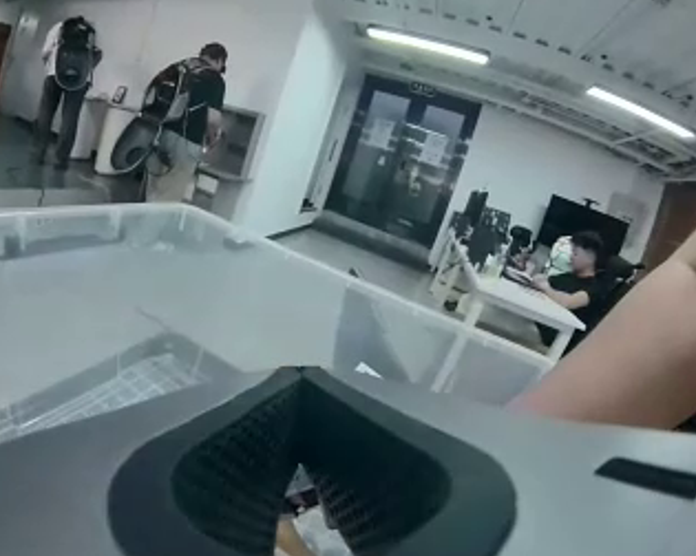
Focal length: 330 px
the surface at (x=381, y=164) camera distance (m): 4.6
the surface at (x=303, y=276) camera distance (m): 0.5
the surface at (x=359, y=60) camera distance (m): 4.0
